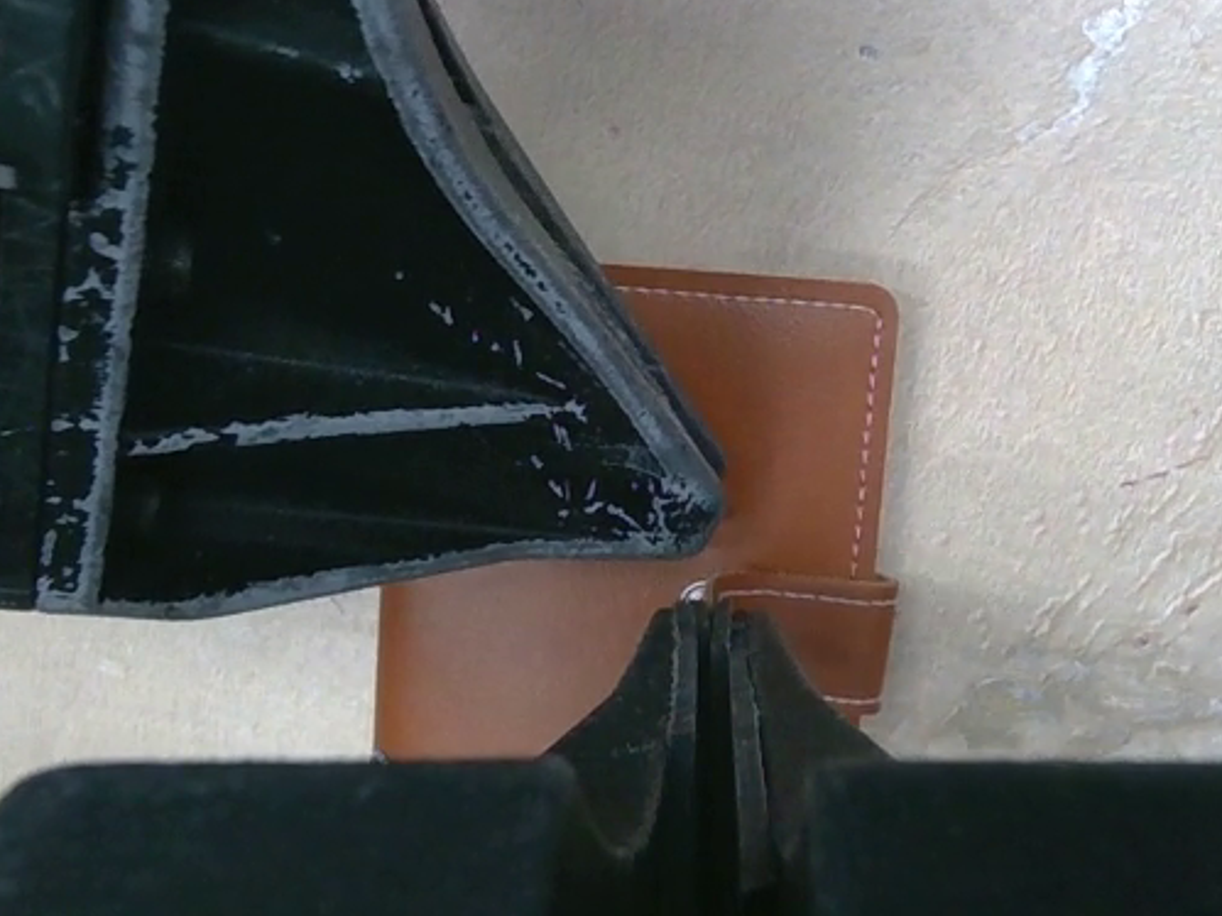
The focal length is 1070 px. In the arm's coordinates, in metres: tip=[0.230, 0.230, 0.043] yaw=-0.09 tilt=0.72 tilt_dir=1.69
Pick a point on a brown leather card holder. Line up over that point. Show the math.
Brown leather card holder: at (508, 638)
Spot straight below the gripper: (754, 543)
Gap right in the picture ≈ -0.042 m
Gap up in the picture ≈ -0.017 m
Picture right, in the arm's axes = (cos(yaw), sin(yaw)) = (cos(-0.09), sin(-0.09)) = (0.996, -0.090)
Picture up, in the arm's axes = (-sin(yaw), cos(yaw)) = (0.090, 0.996)
Move = gap right · picture right + gap up · picture up = -0.042 · (0.996, -0.090) + (-0.017) · (0.090, 0.996) = (-0.043, -0.013) m
Goal = tip + move = (0.230, 0.230) + (-0.043, -0.013) = (0.187, 0.217) m
Length of the move = √((-0.043)² + (-0.013)²) = 0.045 m
Lined up before the move (within 0.02 m)? 0.045 ≥ 0.02, so no
